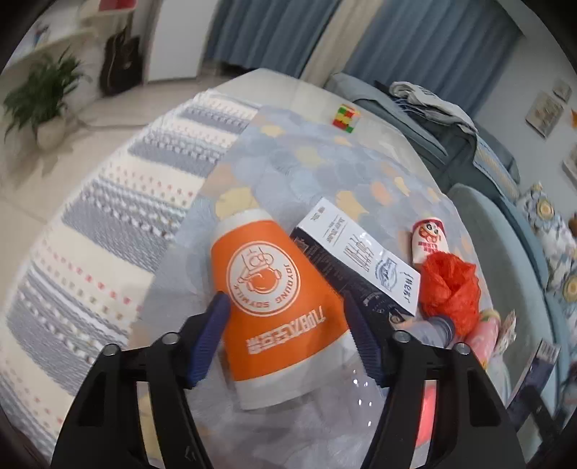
Question: Please report how much more distance separates the camera from the spot at pixel column 153, row 217 than from the spot at pixel column 194, row 305. I need it in mm.
Answer: approx. 30mm

Question: Could you work out the distance between the spot at pixel column 402, row 407 and the spot at pixel column 428, row 328 in mm?
Answer: approx. 143mm

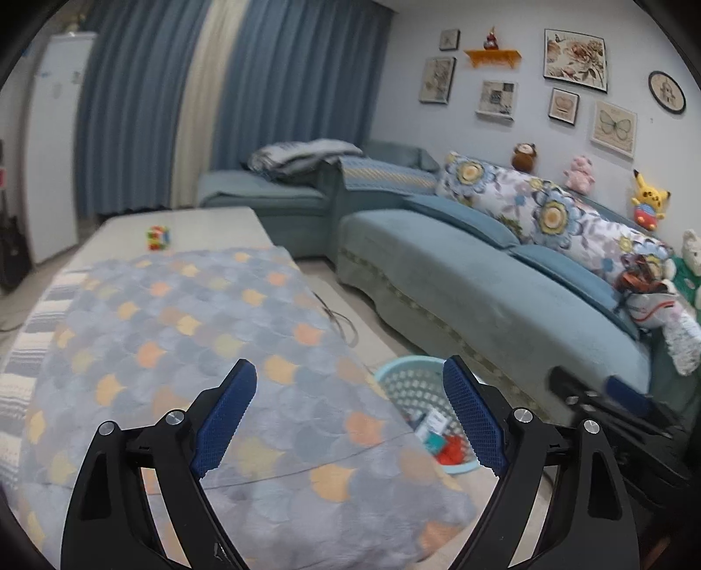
Question: Please report how much more distance separates the camera from the spot at pixel column 300, row 226 than from the spot at pixel column 380, row 256. I need it in mm.
Answer: approx. 305mm

Question: Could you work out the distance between the spot at pixel column 300, row 226 and the spot at pixel column 157, row 391 in mm?
Answer: approx. 1285mm

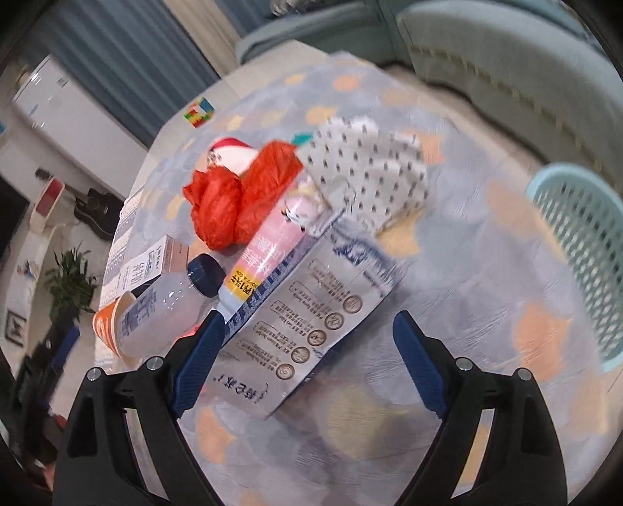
Question: Please report how much more distance separates the camera from the spot at pixel column 346, row 79 than from the spot at pixel column 328, row 424. I need it in mm.
Answer: approx. 176mm

Question: Could you work out the distance between the spot at pixel column 498, row 276 and the spot at pixel column 303, row 411 in mm?
Answer: approx. 162mm

